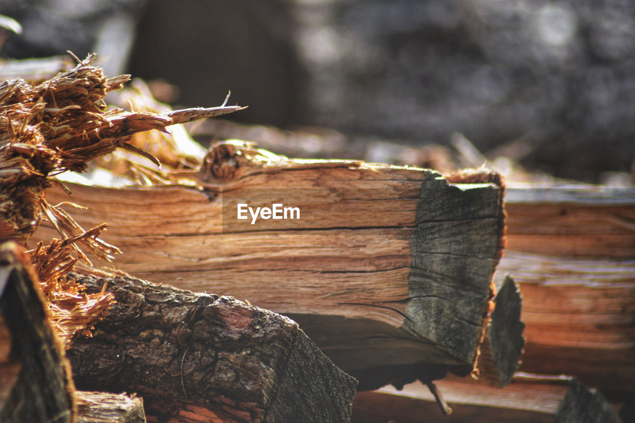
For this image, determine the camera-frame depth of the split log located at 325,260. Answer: 306 mm
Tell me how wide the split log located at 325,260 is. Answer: 116 mm
